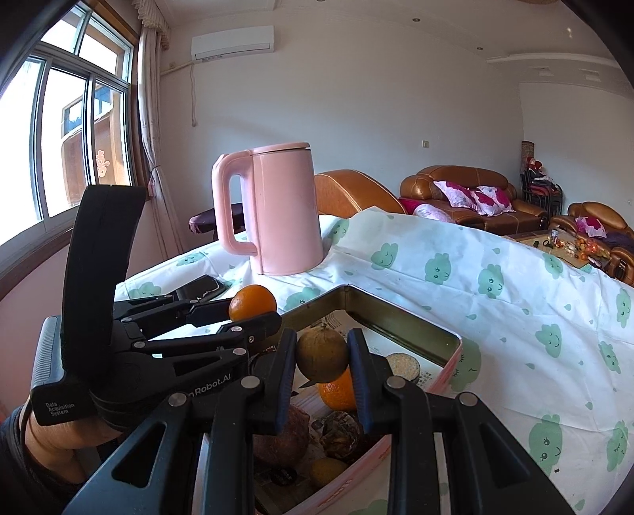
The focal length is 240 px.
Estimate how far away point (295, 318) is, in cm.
24.5
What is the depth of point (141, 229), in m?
1.536
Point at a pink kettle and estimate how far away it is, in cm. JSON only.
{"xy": [276, 174], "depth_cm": 34.4}
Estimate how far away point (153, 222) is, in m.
1.692
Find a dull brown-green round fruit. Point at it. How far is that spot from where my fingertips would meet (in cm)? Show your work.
Where the fingertips would meet: pixel (321, 340), depth ≈ 12.9 cm
Dull brown-green round fruit: pixel (322, 349), depth ≈ 10.6 cm
Ahead = object depth − fingertip depth = 10.6 − 12.9 = -2.3 cm
Right of the fingertips ≈ 0.0 cm
Down from the fingertips ≈ -0.2 cm
Straight-line distance = √(ahead² + right² + down²) = √((-2.3)² + 0.0² + (-0.2)²) = 2.3 cm
